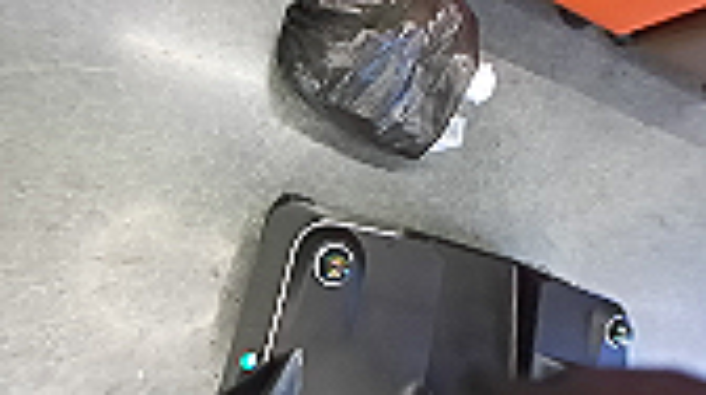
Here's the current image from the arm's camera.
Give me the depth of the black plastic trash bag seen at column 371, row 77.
Approximately 63.0 cm
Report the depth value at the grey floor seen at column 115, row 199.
Approximately 69.2 cm
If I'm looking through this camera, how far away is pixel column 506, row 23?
Approximately 95.5 cm
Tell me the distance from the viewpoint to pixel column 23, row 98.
Approximately 63.0 cm
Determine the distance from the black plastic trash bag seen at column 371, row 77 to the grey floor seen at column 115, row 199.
Approximately 50.8 cm
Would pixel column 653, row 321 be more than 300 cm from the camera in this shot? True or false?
False
